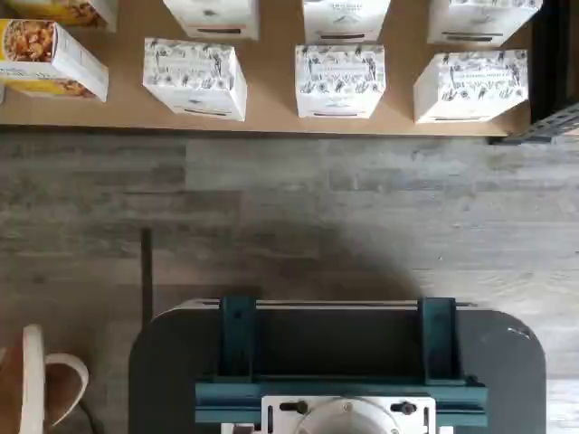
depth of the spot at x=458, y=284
99.1 cm
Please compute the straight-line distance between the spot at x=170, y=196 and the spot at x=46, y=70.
31.3 cm
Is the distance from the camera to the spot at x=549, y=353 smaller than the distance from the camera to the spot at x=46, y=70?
no
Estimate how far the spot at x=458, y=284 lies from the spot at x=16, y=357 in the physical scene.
76.9 cm
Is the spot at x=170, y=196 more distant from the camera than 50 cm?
yes
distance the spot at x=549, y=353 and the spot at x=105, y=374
81.1 cm
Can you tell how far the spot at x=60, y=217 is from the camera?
101.3 cm
